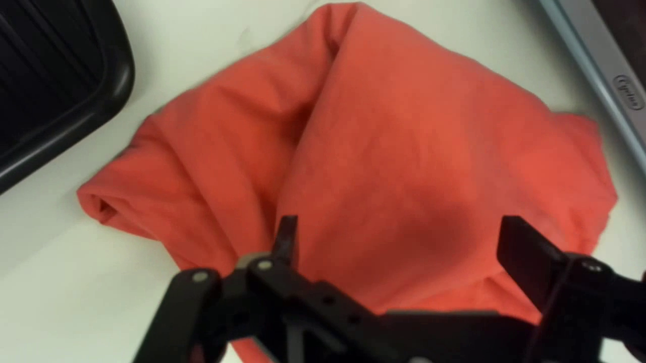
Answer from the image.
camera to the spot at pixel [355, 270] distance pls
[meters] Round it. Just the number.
0.19
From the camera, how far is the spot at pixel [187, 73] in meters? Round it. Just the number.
0.23
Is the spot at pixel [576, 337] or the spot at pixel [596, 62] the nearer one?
spot at pixel [576, 337]
